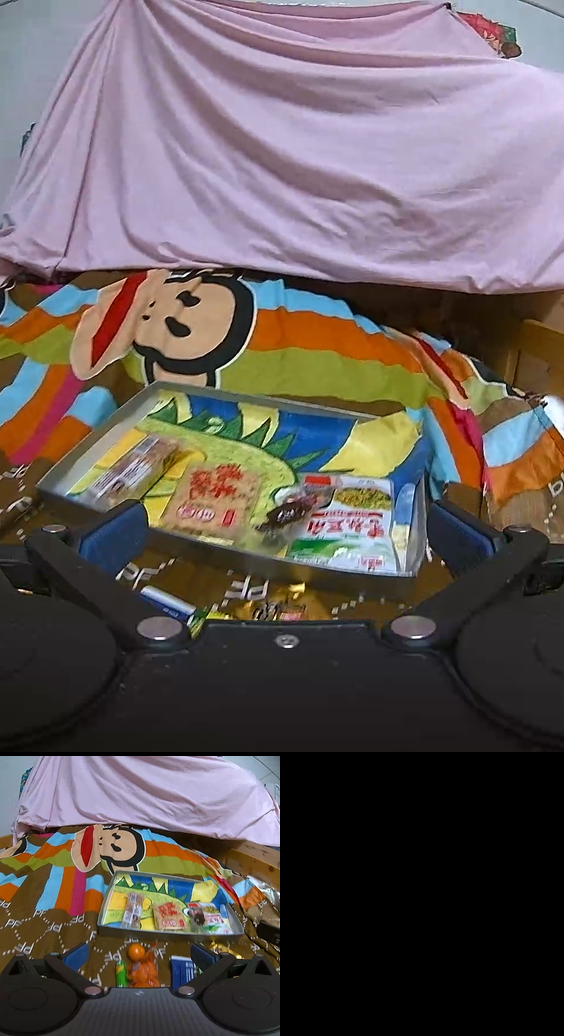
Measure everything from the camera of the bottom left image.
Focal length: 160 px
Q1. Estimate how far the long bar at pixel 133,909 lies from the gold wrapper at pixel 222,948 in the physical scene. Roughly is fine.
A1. It's about 9 inches.

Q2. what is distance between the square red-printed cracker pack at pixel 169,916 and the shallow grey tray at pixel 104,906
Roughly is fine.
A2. ~6 inches

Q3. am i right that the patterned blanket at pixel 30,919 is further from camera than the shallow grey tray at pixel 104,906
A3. no

